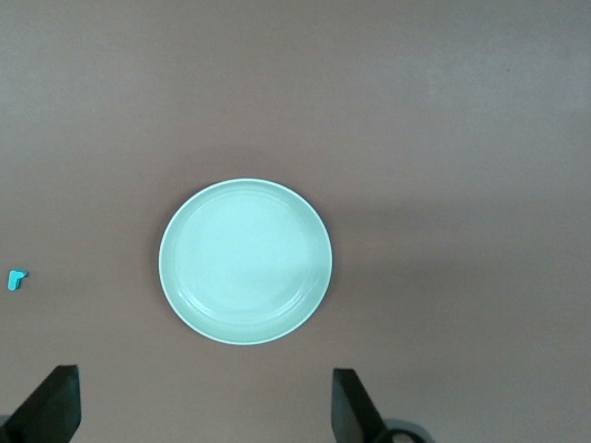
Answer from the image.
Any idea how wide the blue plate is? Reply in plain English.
Something like 198 millimeters.
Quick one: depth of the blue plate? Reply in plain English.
The blue plate sits about 506 millimeters away.
